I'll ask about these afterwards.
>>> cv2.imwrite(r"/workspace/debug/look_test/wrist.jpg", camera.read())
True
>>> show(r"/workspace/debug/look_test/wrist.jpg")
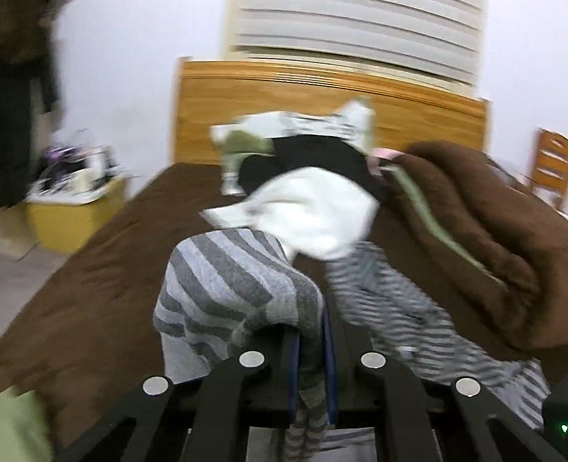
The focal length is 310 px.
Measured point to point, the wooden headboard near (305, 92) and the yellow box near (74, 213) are 115.3cm apart.
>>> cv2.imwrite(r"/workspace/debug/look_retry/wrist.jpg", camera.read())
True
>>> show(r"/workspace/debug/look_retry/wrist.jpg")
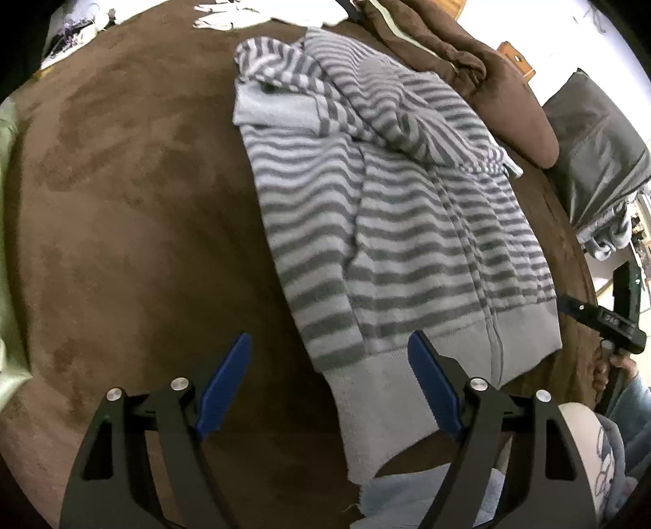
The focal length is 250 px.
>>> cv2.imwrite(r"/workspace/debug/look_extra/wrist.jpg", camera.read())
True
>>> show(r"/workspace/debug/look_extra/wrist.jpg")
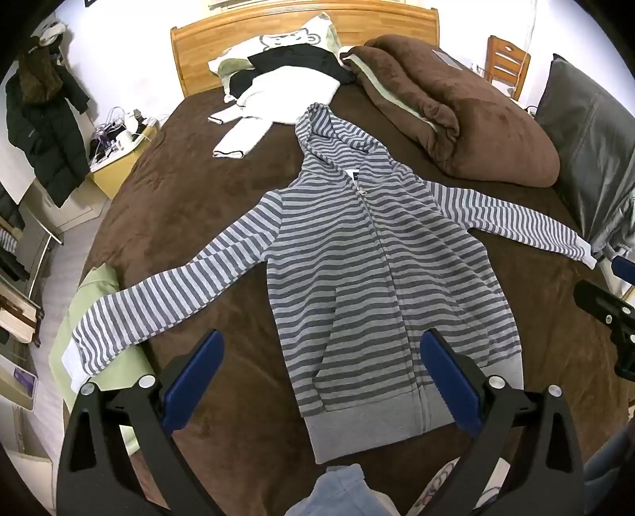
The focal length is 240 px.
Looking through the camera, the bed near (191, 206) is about 52.1cm away.
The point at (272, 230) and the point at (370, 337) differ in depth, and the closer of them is the point at (370, 337).
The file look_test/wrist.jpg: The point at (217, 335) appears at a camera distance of 10.8cm.
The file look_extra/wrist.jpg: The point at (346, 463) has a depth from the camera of 24.9cm.
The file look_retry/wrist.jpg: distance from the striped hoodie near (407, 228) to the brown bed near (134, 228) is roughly 20.0cm
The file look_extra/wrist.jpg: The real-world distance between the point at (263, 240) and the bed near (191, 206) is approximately 24.2cm.
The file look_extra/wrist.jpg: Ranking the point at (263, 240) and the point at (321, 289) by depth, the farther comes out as the point at (263, 240).
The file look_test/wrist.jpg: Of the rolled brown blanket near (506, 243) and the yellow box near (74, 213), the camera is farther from the yellow box.
